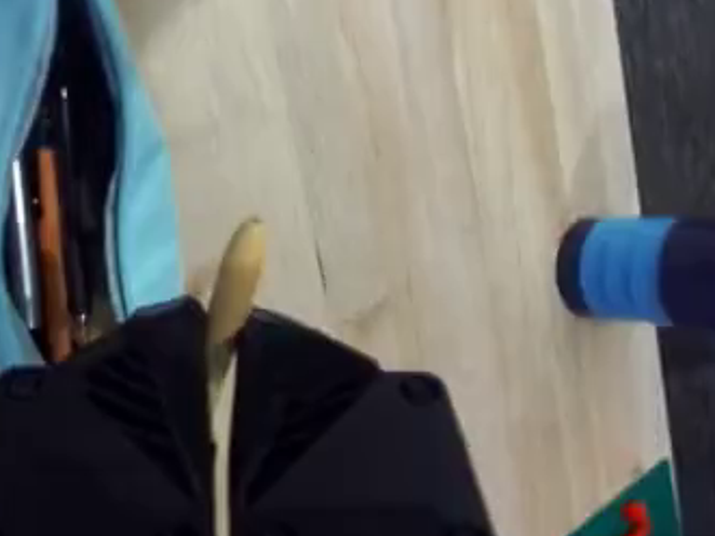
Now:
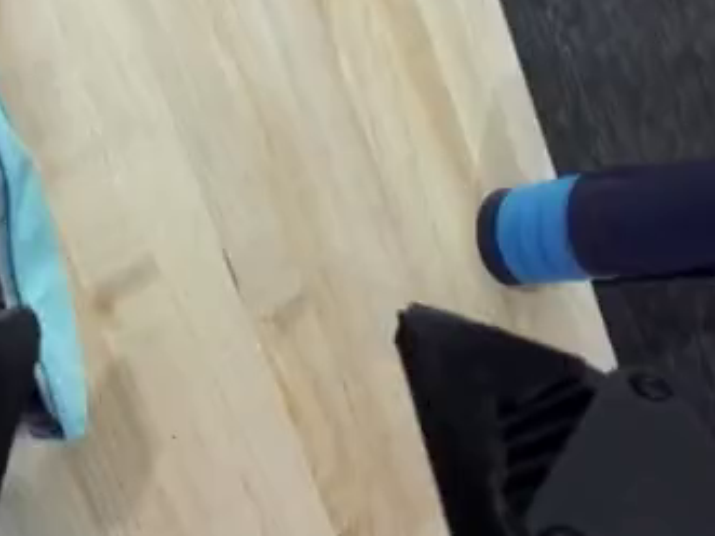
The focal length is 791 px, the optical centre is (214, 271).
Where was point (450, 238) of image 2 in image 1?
[531, 260]
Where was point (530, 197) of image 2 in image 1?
[621, 233]
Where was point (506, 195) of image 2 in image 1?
[594, 226]
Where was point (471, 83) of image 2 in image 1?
[576, 104]
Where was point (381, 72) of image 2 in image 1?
[492, 83]
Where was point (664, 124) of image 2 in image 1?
[709, 149]
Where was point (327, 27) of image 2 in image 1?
[447, 29]
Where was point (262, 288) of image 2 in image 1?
[347, 290]
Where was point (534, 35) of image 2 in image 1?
hidden
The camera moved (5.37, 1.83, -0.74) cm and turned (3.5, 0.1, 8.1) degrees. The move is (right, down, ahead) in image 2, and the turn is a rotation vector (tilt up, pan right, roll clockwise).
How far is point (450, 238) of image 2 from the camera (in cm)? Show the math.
In image 1: (531, 260)
Lens distortion: small
Corrected for the turn = (531, 260) rotated by (-3.5, -0.1, -8.1) degrees = (528, 264)
Parallax in x = 528 − 450 = 78 px
Pixels from centre = 528 − 214 = 314 px
Depth = (focal length × move right − pixels from centre × move ahead) ÷ parallax = (791 × 5.37 − 314 × (-0.74)) ÷ 78 = (4247.67 − (-232.36)) ÷ 78 = 4480.03 ÷ 78 = 57.4 cm
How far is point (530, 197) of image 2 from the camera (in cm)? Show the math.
In image 1: (621, 233)
Lens distortion: small
Corrected for the turn = (621, 233) rotated by (-3.5, -0.1, -8.1) degrees = (612, 225)
Parallax in x = 612 − 530 = 82 px
Pixels from centre = 612 − 214 = 398 px
Depth = (focal length × move right − pixels from centre × move ahead) ÷ parallax = (791 × 5.37 − 398 × (-0.74)) ÷ 82 = (4247.67 − (-294.52)) ÷ 82 = 4542.19 ÷ 82 = 55.4 cm
